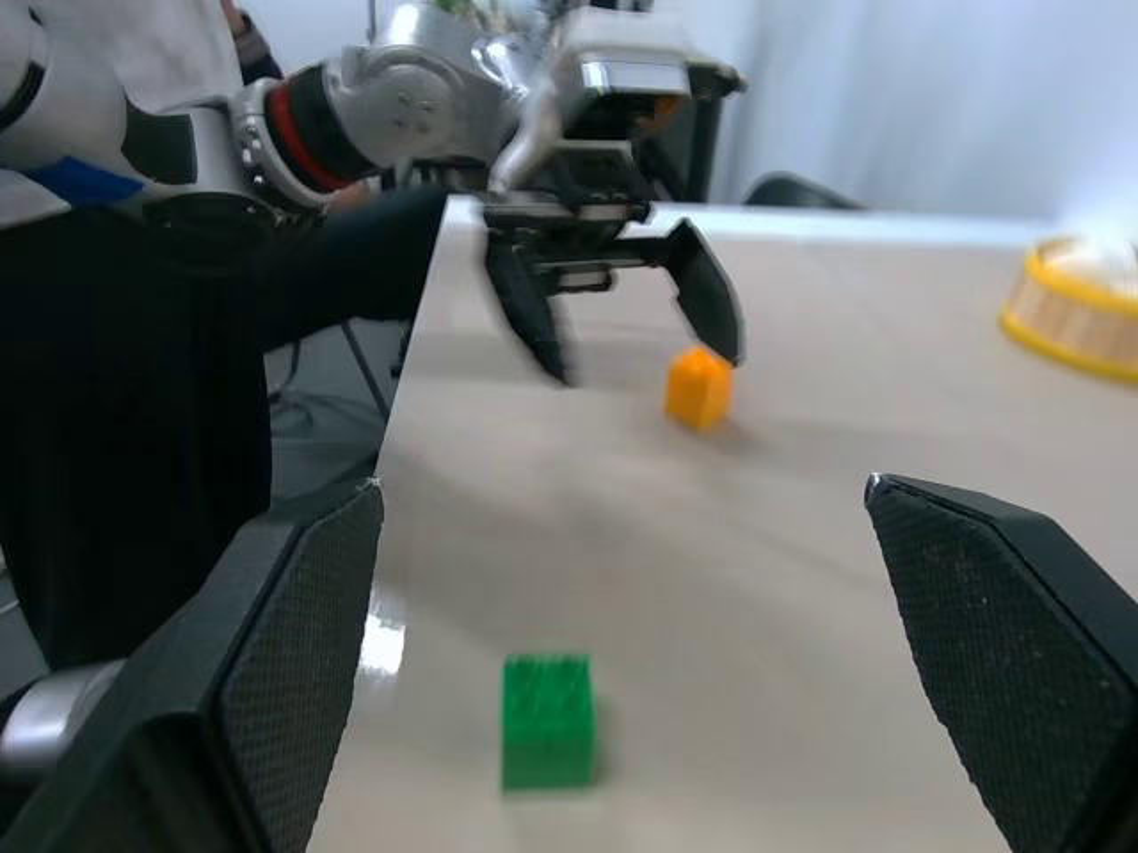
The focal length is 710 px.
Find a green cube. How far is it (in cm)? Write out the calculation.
Location: (546, 688)
Edge pixels: (548, 656), (548, 788)
Size in the image = 788 - 656 = 132 px
Physical size ≈ 4.3 cm
Distance from the camera = focal length × physical size / size in the image = 710 × 4.3 / 132 = 23.1 cm
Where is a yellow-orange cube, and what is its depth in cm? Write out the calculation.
Location: (697, 398)
Edge pixels: (667, 381), (729, 396)
Size in the image = √((729 - 667)² + (396 - 381)²) = 64 px
Physical size ≈ 4.0 cm
Distance from the camera = focal length × physical size / size in the image = 710 × 4.0 / 64 = 44.4 cm
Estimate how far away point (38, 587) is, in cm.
72.6
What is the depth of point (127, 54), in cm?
48.1
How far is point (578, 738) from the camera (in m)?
0.21
